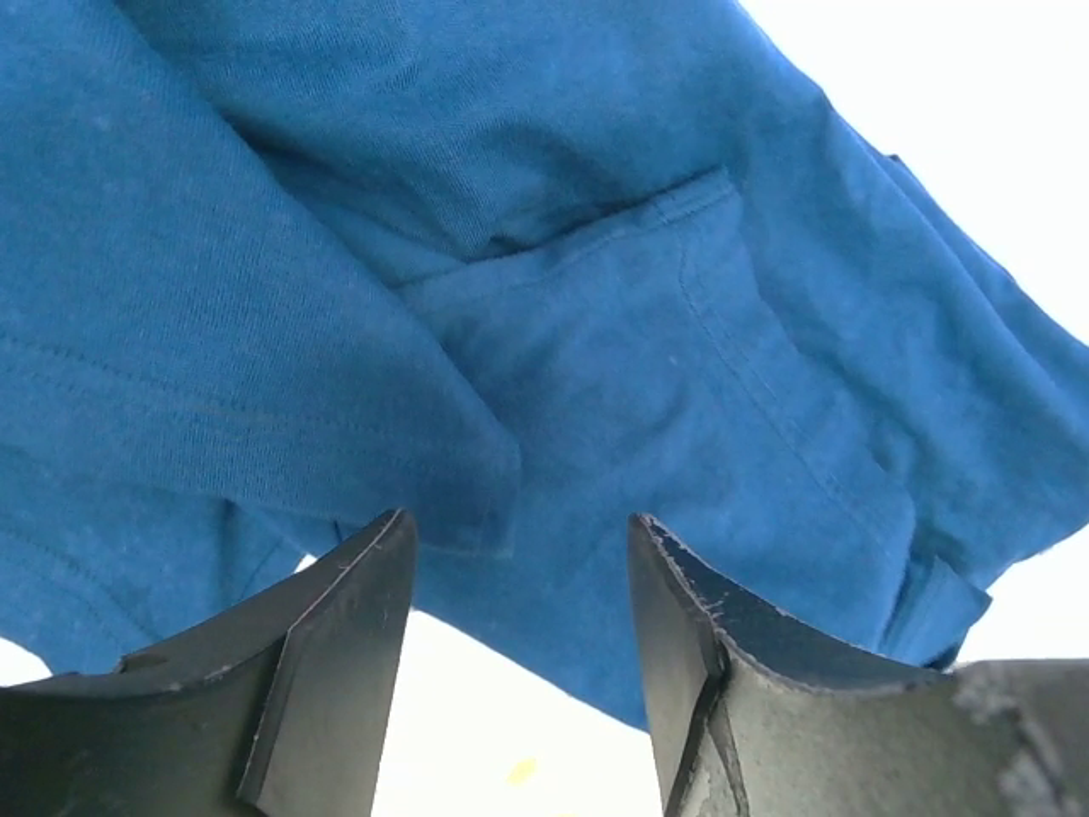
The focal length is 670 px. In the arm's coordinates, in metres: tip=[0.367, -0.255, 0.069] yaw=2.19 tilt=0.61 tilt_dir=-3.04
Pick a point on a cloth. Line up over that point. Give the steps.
Cloth: pixel (528, 273)
Spot straight below the gripper: (493, 484)
Gap right in the picture ≈ 0.010 m
Gap up in the picture ≈ 0.052 m
Picture right, in the arm's axes = (cos(yaw), sin(yaw)) = (cos(2.19), sin(2.19)) = (-0.580, 0.814)
Picture up, in the arm's axes = (-sin(yaw), cos(yaw)) = (-0.814, -0.580)
Move = gap right · picture right + gap up · picture up = 0.010 · (-0.580, 0.814) + 0.052 · (-0.814, -0.580) = (-0.048, -0.022) m
Target = tip + move = (0.367, -0.255) + (-0.048, -0.022) = (0.319, -0.277) m
Length of the move = √((-0.048)² + (-0.022)²) = 0.053 m
Lined up before moving (within 0.02 m)? 0.053 ≥ 0.02, so no
